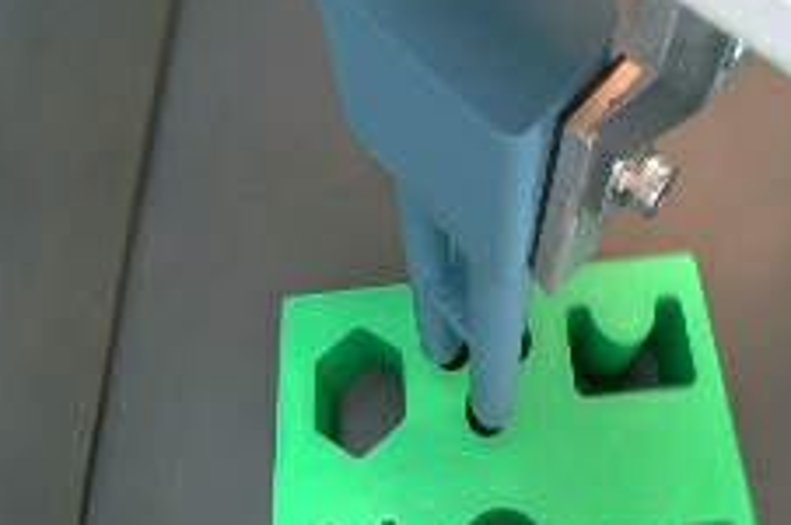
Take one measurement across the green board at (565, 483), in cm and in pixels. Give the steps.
True size: about 22.7 cm
Edges: (278, 483), (743, 483)
Size in the image = 743 - 278 = 465 px
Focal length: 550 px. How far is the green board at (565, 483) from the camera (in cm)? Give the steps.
Depth = focal length * true size / size in the image = 550 * 22.7 / 465 = 26.8 cm
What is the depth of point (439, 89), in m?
0.123
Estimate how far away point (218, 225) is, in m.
0.388
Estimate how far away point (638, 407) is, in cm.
27.5
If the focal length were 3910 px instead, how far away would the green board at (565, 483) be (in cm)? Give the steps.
Depth = focal length * true size / size in the image = 3910 * 22.7 / 465 = 190.9 cm
